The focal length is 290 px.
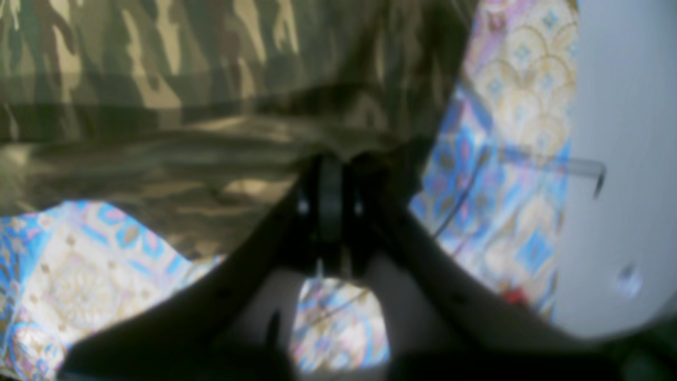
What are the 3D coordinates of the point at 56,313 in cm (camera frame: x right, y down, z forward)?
(-22.8, 9.8, 23.0)

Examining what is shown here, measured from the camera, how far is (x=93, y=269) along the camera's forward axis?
22.3 cm

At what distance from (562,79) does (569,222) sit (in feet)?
0.374

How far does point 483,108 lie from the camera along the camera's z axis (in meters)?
0.217

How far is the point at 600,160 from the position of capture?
0.755 feet

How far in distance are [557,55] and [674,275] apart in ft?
0.729

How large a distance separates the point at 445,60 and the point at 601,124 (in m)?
0.139

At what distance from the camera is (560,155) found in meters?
0.228

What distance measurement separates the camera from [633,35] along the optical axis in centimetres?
21.3

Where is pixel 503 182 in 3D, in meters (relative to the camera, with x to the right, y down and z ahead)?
(0.130, -0.007, 0.229)

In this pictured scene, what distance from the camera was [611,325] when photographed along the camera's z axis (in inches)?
10.29

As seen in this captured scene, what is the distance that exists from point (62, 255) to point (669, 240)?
1.628ft

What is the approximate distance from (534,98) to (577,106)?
3.6cm

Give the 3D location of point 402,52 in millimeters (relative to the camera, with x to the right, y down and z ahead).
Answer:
(43, -94, 196)

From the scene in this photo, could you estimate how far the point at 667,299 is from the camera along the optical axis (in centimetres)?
25.8

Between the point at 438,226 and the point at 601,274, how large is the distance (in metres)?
0.152

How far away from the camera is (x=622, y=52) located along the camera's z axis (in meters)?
0.215

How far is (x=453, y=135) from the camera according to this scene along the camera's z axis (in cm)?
22.0
